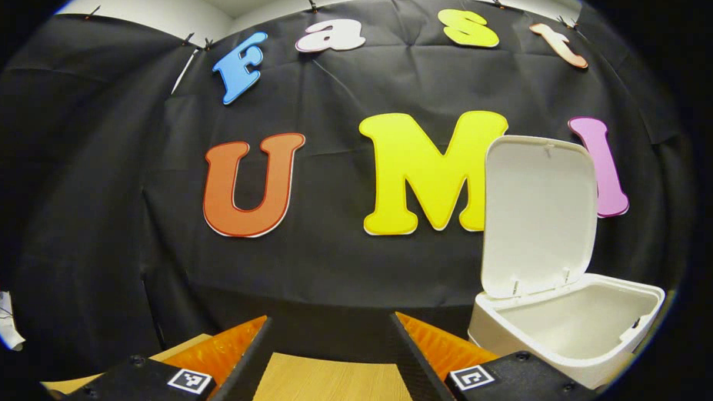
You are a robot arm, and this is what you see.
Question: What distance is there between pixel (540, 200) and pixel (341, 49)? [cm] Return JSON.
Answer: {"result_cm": 61.7}

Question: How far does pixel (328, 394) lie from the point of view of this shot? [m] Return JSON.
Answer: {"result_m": 0.287}

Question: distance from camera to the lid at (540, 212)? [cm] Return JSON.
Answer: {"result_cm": 20.4}

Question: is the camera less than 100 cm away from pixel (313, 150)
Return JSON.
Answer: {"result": true}

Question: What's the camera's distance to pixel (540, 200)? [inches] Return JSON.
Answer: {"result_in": 8.0}

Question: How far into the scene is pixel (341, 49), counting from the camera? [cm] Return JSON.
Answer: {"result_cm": 54.9}

